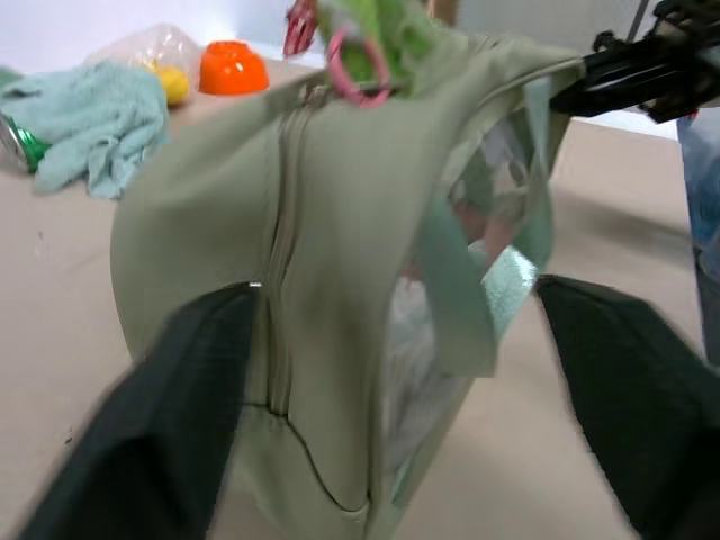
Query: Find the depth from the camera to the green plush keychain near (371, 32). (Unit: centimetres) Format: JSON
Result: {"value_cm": 11.4}
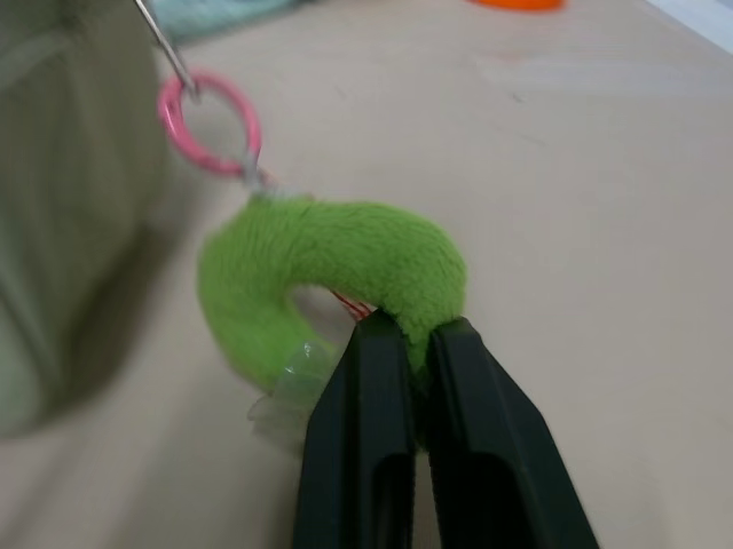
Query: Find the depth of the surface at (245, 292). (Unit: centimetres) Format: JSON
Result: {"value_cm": 10.2}
